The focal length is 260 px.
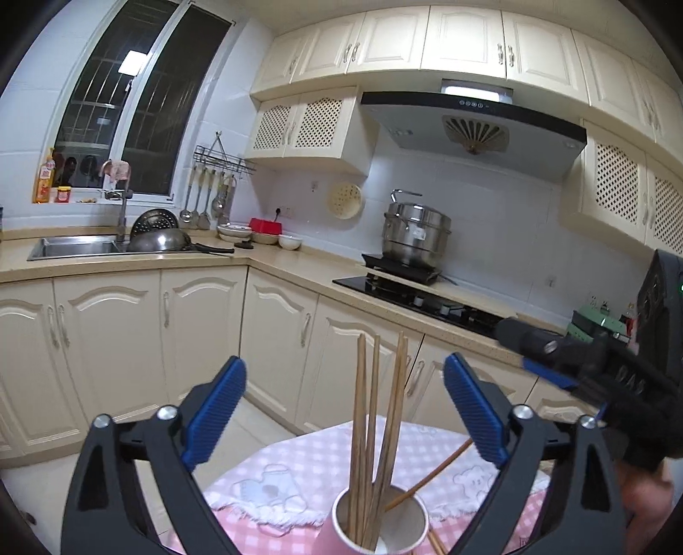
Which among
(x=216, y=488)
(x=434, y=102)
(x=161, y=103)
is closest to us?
(x=216, y=488)

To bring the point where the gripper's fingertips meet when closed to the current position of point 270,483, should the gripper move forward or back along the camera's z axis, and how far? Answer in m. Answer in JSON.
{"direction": "forward", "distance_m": 0.113}

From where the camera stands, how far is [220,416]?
8.1 cm

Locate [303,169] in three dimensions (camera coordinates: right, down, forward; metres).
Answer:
(-0.260, -0.749, 1.562)

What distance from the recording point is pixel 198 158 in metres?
1.222

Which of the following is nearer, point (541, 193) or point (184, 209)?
point (541, 193)

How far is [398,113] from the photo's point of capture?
0.893 meters

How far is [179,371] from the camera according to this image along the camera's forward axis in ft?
3.058

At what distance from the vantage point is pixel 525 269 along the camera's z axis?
3.493ft

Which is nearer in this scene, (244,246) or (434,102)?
(434,102)

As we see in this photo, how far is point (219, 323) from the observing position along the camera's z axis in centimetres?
108.0

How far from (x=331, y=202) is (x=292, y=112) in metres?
0.617

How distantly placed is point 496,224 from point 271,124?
141.0 centimetres

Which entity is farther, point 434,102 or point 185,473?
point 434,102

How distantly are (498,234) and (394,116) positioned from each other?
0.740 meters

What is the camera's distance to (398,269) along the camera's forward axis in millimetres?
962

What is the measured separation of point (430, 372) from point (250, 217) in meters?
1.541

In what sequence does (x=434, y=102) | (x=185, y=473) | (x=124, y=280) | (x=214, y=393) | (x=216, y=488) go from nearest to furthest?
(x=185, y=473) < (x=214, y=393) < (x=216, y=488) < (x=124, y=280) < (x=434, y=102)

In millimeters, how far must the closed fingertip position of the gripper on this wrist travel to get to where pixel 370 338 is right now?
766

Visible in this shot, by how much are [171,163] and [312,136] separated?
84.3cm

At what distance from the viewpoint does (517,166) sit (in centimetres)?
98.7

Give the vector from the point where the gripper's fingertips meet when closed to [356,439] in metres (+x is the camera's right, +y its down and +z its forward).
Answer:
(0.010, 0.087, 0.053)

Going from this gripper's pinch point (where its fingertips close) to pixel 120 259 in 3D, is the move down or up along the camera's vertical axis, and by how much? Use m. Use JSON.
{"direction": "up", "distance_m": 0.121}

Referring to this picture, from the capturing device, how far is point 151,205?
112.7 centimetres

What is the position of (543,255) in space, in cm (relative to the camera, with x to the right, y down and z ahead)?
(97.0, -14.8, 100.7)

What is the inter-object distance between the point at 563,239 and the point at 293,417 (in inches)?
61.75

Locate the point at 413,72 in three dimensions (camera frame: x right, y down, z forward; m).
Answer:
(0.298, -0.925, 0.831)
